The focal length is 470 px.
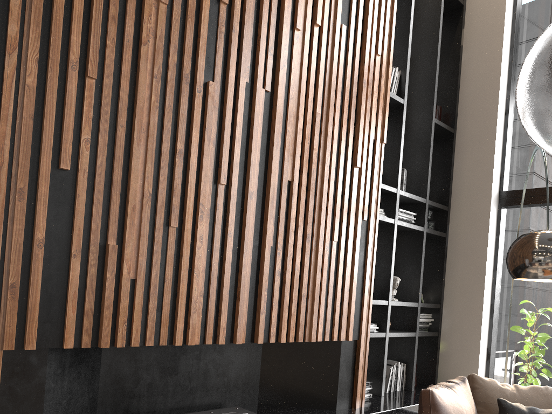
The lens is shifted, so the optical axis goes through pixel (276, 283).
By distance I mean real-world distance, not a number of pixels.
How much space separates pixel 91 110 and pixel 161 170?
44cm

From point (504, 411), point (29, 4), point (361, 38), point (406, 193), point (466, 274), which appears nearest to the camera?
point (29, 4)

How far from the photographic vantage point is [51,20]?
2.13 metres

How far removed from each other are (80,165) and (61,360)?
0.96 metres

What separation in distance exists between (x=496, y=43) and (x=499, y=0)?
1.41 feet

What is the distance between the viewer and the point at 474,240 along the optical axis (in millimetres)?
4753

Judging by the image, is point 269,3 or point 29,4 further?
point 269,3

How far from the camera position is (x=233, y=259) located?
114 inches

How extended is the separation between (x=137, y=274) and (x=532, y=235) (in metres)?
1.87

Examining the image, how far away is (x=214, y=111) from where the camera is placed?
9.00 feet

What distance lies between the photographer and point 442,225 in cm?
497

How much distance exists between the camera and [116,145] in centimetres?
235

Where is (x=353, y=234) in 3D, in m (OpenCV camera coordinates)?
(0.60, -0.38, 3.65)

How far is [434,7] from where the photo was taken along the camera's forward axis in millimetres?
4708

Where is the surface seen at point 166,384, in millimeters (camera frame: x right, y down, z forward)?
(-728, 665, 3129)

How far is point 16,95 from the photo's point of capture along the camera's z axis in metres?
2.06

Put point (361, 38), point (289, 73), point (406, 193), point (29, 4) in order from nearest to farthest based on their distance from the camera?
point (29, 4) → point (289, 73) → point (361, 38) → point (406, 193)

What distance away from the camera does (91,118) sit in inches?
89.0

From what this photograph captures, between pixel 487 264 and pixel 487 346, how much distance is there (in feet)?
2.71

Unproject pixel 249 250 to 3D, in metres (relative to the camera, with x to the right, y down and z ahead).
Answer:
(-0.17, -0.21, 2.96)

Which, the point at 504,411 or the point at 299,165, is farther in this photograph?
the point at 299,165

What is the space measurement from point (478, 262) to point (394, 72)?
1996mm

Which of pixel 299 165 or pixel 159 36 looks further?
pixel 299 165
